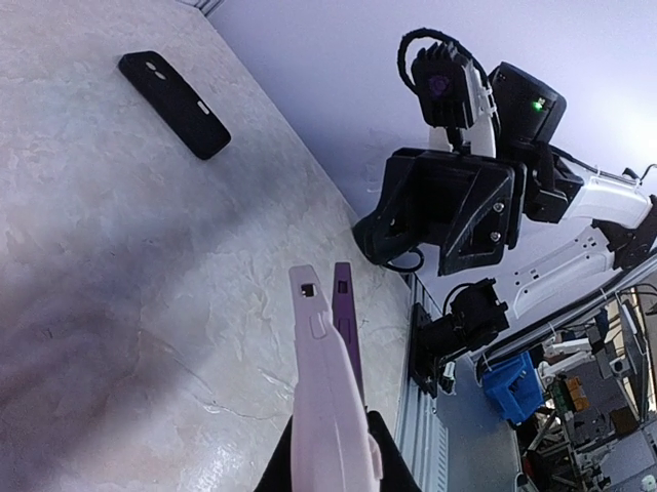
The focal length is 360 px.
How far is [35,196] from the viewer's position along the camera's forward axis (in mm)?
174

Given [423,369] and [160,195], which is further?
[423,369]

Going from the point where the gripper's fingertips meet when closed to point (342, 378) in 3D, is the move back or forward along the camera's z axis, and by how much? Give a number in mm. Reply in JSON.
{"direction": "back", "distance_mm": 27}

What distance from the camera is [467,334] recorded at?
511mm

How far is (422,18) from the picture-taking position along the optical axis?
22.41 inches

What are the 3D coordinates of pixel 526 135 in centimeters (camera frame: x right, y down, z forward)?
(17.0, -9.6, 27.2)

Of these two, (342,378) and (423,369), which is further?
(423,369)

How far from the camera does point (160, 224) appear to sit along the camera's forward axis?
0.260m

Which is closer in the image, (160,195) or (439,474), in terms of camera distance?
(160,195)

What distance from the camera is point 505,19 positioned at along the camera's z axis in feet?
1.738

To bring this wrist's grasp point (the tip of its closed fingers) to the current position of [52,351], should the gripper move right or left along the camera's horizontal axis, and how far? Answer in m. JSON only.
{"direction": "left", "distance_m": 0.145}

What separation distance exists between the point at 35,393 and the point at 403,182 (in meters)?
0.250

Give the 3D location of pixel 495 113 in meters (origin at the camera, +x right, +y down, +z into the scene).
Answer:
(0.112, -0.091, 0.217)

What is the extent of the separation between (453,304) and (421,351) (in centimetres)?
8.9

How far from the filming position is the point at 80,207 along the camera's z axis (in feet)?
0.664

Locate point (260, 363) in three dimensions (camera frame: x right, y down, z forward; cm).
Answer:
(-5.4, 9.1, 27.1)

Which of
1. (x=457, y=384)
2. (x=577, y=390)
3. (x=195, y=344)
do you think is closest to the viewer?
(x=195, y=344)

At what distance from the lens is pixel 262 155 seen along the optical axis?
470 mm

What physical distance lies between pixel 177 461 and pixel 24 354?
10.3 cm

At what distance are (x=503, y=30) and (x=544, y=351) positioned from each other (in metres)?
1.146

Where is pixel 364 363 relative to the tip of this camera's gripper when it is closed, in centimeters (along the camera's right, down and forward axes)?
(3.9, 8.3, 30.7)

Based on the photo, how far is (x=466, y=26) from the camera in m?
0.554

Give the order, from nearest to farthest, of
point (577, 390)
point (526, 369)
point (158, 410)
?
point (158, 410) < point (526, 369) < point (577, 390)

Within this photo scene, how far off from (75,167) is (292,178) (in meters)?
0.327

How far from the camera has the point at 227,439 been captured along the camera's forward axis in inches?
8.14

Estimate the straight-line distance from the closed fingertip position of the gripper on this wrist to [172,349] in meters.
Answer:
0.158
